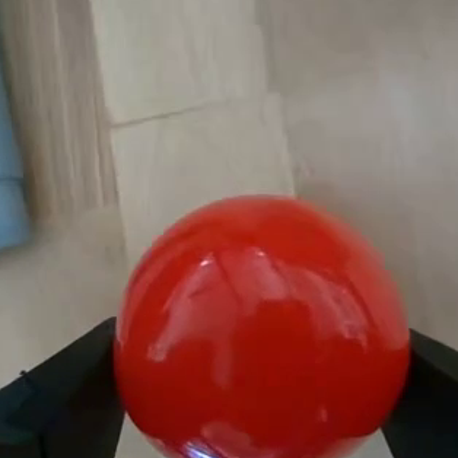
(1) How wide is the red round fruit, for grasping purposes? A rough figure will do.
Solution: 0.05 meters
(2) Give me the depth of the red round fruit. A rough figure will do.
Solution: 0.07 meters
